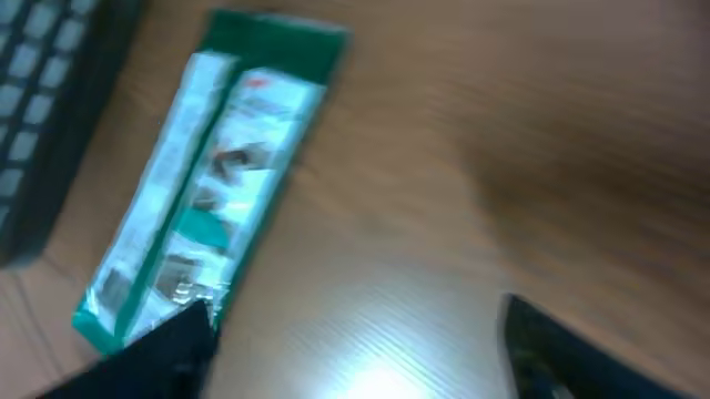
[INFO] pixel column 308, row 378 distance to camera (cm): 22
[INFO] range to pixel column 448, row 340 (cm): 19
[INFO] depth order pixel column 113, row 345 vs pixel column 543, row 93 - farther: pixel column 113, row 345
